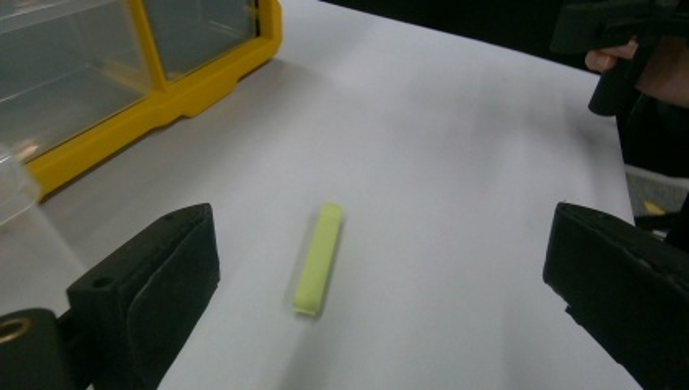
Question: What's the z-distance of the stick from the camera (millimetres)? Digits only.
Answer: 190

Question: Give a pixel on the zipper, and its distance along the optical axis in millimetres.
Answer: not in this picture

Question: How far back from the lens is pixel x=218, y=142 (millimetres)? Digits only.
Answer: 258

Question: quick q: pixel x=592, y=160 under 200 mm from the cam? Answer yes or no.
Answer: no

